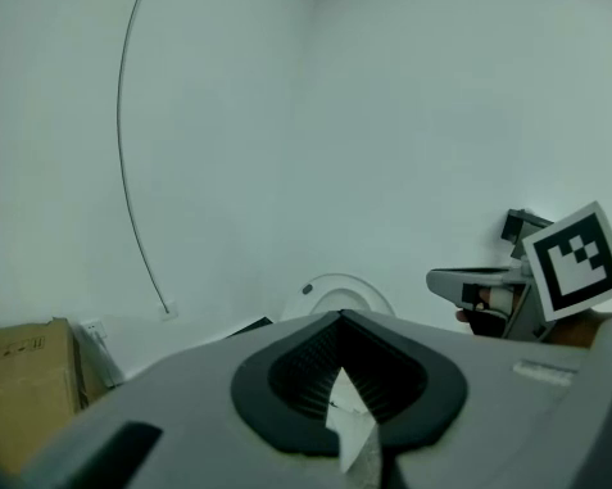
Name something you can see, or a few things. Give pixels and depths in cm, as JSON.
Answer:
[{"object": "upright seat", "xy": [338, 288], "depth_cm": 52.5}]

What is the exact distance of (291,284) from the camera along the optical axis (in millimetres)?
1087

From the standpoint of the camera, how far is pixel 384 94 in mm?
573

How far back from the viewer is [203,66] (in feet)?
1.649

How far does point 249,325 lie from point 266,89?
1.320 metres

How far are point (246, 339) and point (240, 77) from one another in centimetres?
92.9

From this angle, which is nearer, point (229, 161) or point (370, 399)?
point (370, 399)

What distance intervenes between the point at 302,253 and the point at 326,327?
0.900 meters

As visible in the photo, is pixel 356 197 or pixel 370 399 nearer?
pixel 370 399

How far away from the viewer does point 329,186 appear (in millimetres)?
816

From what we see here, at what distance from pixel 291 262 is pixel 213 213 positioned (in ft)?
1.527

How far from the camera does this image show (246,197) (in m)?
0.900

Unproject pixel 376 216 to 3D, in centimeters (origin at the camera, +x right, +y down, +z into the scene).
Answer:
(27.1, -10.7, 70.8)

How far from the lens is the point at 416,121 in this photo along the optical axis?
20.84 inches

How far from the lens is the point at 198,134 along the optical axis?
0.621 m

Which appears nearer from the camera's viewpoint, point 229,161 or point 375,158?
point 375,158

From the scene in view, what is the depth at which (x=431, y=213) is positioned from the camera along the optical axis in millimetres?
573

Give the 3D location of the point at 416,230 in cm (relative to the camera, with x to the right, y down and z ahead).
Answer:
(39.1, -4.4, 62.0)
